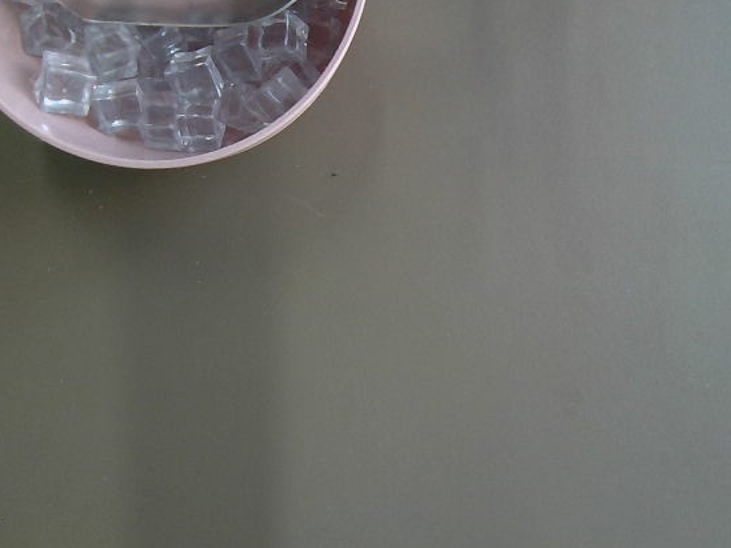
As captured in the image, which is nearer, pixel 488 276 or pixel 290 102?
pixel 290 102

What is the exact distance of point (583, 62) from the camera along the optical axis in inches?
14.24

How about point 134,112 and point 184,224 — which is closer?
point 134,112

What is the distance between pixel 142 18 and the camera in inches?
11.78

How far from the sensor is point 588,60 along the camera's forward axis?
1.186 ft

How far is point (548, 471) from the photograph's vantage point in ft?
1.219

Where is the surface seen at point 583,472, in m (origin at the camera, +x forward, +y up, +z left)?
(0.371, -0.120, -0.132)

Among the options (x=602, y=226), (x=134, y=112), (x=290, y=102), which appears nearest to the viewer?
(x=290, y=102)

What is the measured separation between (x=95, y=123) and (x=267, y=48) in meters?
0.097

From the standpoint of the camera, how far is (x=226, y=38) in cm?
30.6

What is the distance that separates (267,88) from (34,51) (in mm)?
121

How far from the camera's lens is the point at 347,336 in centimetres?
37.3

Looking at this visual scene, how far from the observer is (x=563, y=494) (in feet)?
1.219

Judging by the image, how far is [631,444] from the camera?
14.53 inches

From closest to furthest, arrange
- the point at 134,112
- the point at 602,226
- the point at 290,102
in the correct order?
the point at 290,102 < the point at 134,112 < the point at 602,226

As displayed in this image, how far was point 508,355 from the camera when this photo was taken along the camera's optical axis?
370 millimetres

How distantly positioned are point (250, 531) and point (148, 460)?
75 millimetres

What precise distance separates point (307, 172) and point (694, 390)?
0.268 meters

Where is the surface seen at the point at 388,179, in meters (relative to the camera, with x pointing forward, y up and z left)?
(0.368, 0.057, -0.014)

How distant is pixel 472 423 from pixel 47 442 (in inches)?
10.11

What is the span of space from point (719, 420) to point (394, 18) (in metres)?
0.312

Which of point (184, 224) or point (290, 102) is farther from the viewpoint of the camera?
point (184, 224)

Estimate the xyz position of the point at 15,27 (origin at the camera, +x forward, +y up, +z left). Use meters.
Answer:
(0.314, 0.124, 0.176)
